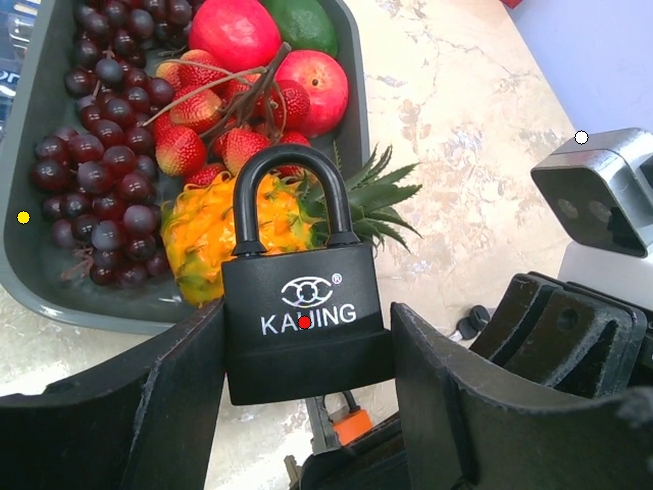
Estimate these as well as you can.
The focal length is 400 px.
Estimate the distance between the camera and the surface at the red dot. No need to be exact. 13 cm.
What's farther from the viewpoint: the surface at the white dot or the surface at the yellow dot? The surface at the yellow dot.
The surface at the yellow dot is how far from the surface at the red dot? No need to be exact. 23 cm.
